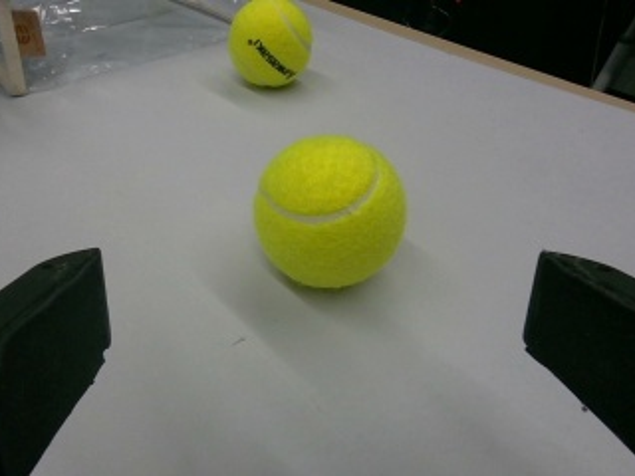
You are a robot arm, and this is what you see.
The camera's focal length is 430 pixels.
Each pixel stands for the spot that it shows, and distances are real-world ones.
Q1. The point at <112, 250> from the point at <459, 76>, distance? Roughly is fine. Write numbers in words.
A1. Thirty-five centimetres.

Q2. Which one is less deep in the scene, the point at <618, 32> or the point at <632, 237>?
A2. The point at <632, 237>.

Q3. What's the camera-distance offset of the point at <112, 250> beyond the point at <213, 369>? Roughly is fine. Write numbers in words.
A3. Four centimetres.

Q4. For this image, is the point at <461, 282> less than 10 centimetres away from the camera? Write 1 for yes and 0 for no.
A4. 0

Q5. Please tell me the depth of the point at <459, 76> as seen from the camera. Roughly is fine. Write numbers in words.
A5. Forty-one centimetres.

